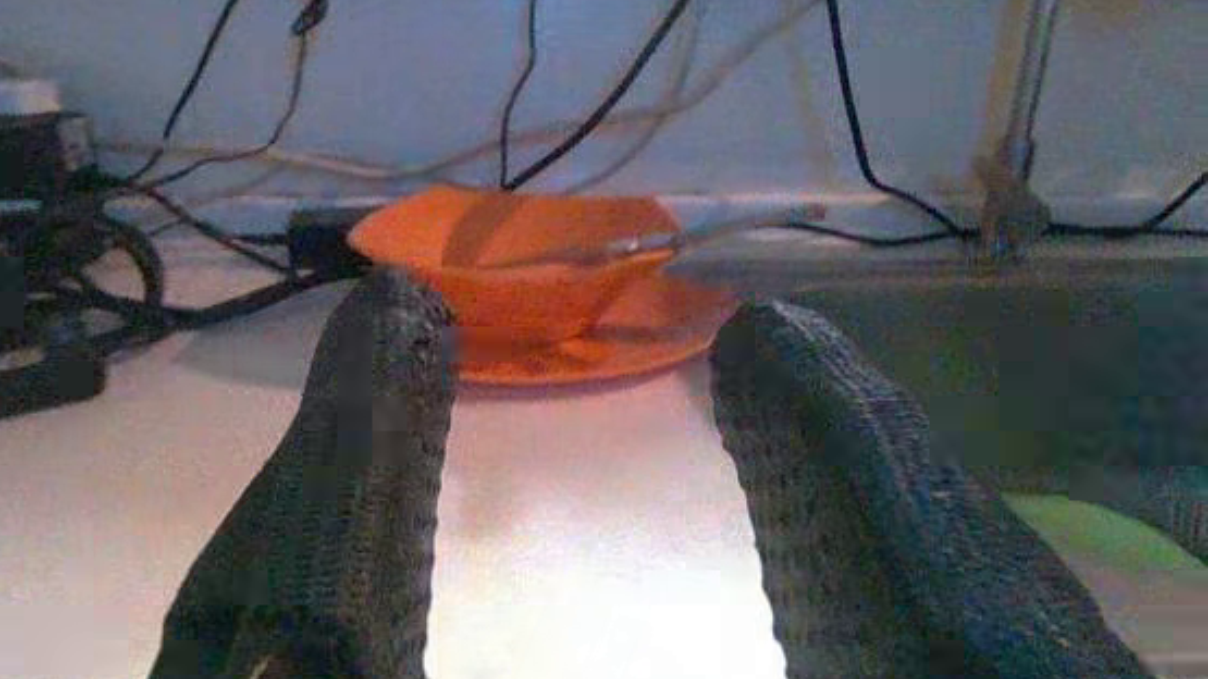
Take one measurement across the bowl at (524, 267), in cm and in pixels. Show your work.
Real span ≈ 15.0 cm
Endpoints: (373, 259), (647, 275)
Apparent span = sqrt((647 - 373)^2 + (275 - 259)^2) = 274 px
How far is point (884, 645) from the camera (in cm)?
6.4
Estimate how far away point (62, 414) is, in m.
0.417
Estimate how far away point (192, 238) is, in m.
0.648
